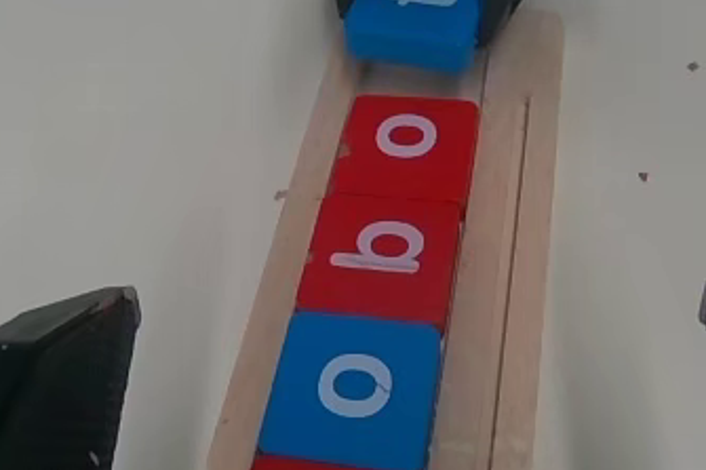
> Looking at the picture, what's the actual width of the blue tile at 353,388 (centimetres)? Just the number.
2.8
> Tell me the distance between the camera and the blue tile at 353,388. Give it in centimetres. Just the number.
14.4
